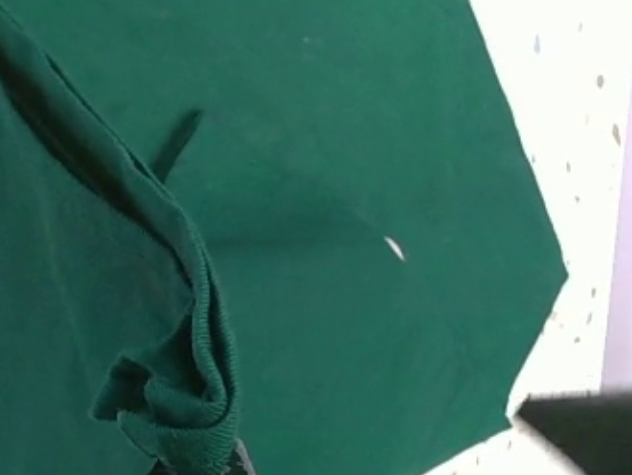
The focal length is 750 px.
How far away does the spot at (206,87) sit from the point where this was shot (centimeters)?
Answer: Around 39.3 centimeters
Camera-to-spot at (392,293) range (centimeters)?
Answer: Around 46.9 centimeters
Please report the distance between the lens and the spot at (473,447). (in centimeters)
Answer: Around 64.1 centimeters
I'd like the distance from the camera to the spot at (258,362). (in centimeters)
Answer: Around 39.3 centimeters
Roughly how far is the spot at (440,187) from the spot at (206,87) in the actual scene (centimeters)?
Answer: Around 22.5 centimeters
